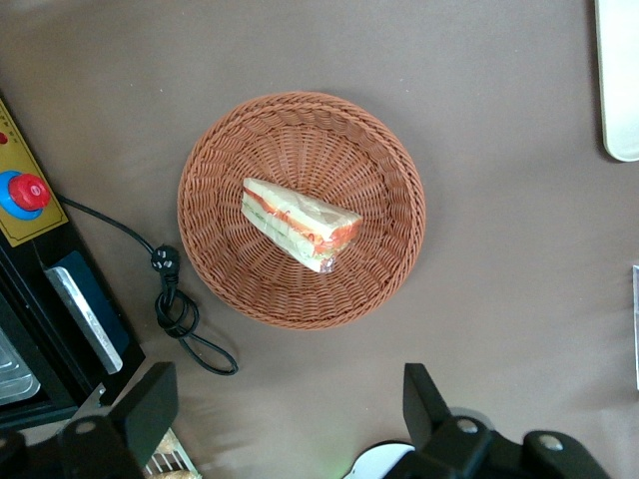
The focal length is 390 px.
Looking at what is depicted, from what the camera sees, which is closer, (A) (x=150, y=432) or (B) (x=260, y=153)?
(A) (x=150, y=432)

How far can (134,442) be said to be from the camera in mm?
115

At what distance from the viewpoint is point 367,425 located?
25.28 inches

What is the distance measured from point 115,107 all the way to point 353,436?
1.991 feet

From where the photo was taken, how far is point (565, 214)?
0.499 meters

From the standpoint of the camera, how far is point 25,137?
482 millimetres

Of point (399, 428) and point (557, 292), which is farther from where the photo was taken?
point (399, 428)

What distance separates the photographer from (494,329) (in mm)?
566

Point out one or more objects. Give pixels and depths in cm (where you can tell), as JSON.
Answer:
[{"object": "coiled cable", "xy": [176, 310]}, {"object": "sandwich", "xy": [300, 222], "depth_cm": 40.1}, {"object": "round reddish-brown wicker basket", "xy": [215, 180], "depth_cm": 47.3}, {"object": "cream tray", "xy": [621, 90], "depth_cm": 43.7}]

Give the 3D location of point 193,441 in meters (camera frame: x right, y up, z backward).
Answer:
(-0.224, -0.342, -0.668)

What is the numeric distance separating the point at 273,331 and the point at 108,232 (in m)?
0.269

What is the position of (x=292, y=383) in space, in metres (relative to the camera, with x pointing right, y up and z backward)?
(-0.048, -0.221, -0.614)

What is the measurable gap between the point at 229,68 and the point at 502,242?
40.9 centimetres

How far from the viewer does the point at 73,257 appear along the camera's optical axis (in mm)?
495

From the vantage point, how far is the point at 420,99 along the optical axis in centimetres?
45.3

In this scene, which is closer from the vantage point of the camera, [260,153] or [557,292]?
[260,153]

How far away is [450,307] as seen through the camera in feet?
1.818

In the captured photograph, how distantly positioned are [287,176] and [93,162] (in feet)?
0.822
